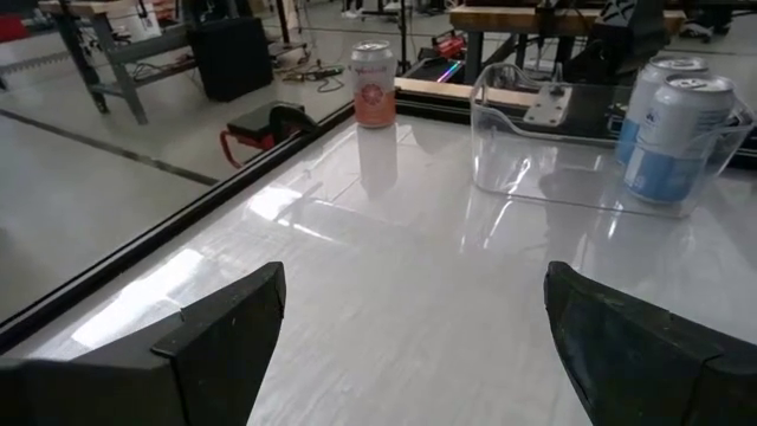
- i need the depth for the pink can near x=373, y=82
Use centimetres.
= 58.7
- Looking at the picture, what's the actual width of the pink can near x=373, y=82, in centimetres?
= 6.7
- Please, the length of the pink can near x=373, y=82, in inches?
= 5.2
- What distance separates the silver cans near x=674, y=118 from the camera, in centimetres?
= 36.7
